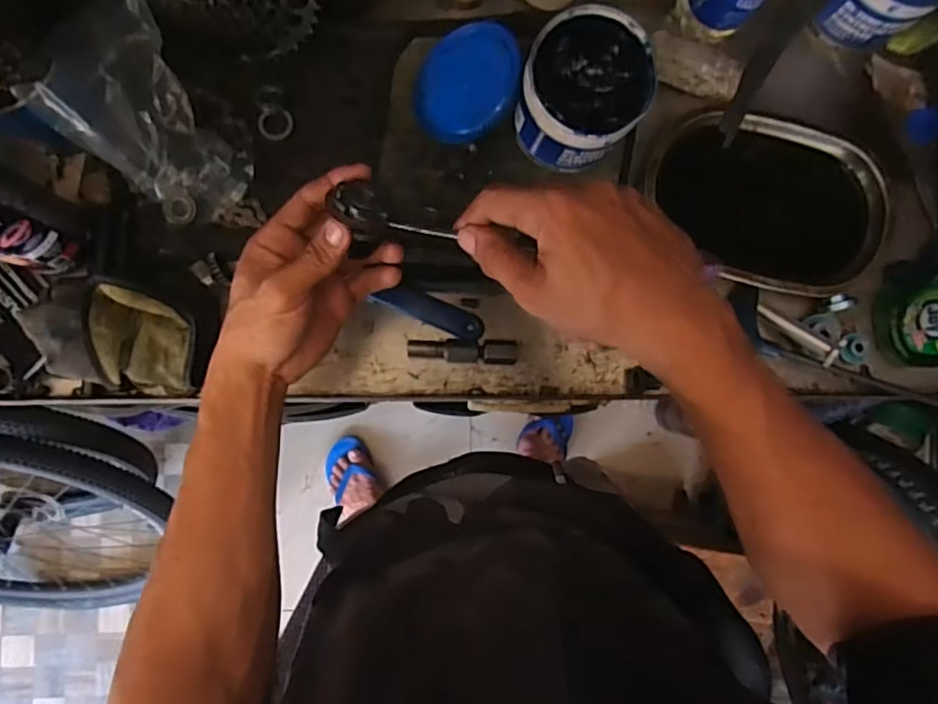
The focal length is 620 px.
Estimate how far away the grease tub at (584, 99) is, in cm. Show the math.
Edges: (580, 5), (580, 171)
Actual size parallel to the image plane ~ 13.9 cm
Apparent size = 171 - 5 = 166 px
Depth = focal length * actual size / apparent size = 620 * 13.9 / 166 = 51.9 cm
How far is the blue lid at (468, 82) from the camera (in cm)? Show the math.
Edges: (468, 23), (468, 144)
Actual size parallel to the image plane ~ 10.4 cm
Apparent size = 144 - 23 = 121 px
Depth = focal length * actual size / apparent size = 620 * 10.4 / 121 = 53.3 cm
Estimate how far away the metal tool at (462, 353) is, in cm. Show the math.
Edges: (407, 350), (519, 352)
Actual size parallel to the image plane ~ 9.7 cm
Apparent size = sqrt((519 - 407)**2 + (352 - 350)**2) = 112 px
Depth = focal length * actual size / apparent size = 620 * 9.7 / 112 = 53.7 cm
